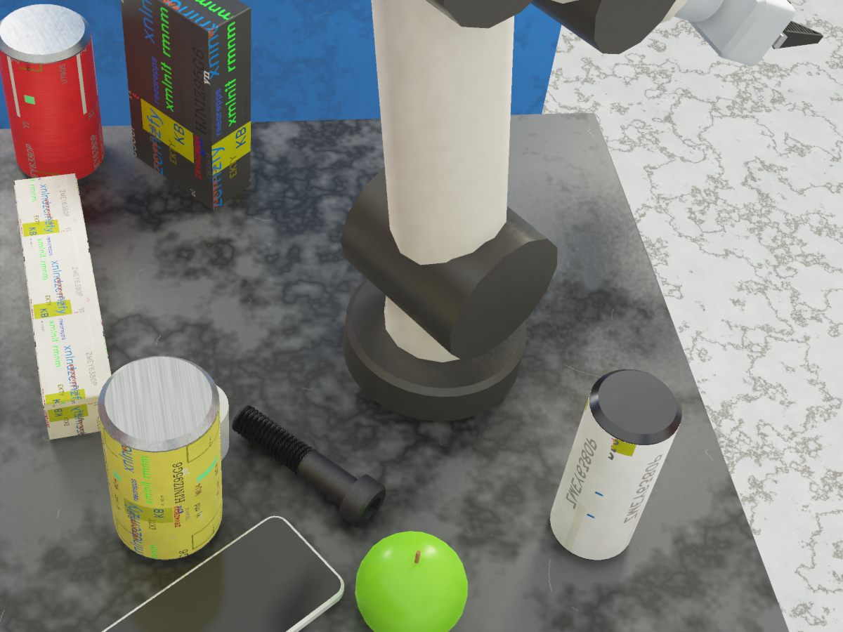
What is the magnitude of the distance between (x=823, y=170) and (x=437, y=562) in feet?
6.36

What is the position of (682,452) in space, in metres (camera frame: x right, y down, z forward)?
(0.177, 0.093, 0.873)

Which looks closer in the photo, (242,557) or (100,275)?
(242,557)

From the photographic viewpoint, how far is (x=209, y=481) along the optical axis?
0.74m

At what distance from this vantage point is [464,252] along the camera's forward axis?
30.43 inches

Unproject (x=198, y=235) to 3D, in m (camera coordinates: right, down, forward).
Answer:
(-0.166, -0.060, 0.959)

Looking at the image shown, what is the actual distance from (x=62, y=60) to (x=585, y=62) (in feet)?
6.05

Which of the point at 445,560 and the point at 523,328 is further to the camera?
the point at 523,328

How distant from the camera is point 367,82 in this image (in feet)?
4.03

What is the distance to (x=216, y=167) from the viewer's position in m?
0.95

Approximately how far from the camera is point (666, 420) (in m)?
0.72

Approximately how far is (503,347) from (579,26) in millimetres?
217

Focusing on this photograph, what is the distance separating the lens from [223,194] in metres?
0.97

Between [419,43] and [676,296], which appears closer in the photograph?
[419,43]

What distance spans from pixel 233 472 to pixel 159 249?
20.5 cm

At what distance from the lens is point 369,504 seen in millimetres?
790

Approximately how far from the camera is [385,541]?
74.6cm
